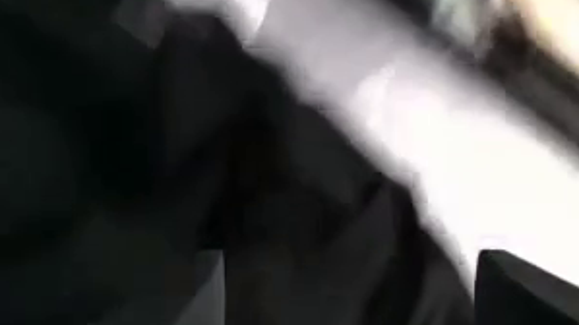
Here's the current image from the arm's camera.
The image puts the point at column 266, row 291 at a depth of 200mm.
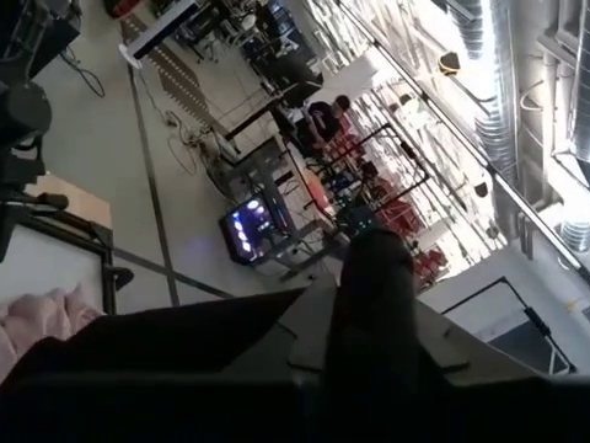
The image puts the point at column 164, row 382 at a depth of 36mm.
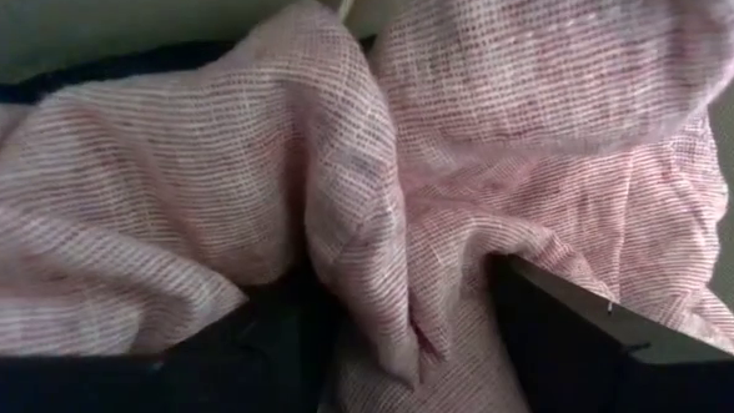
The image puts the point at column 584, row 76 at a depth of 75mm.
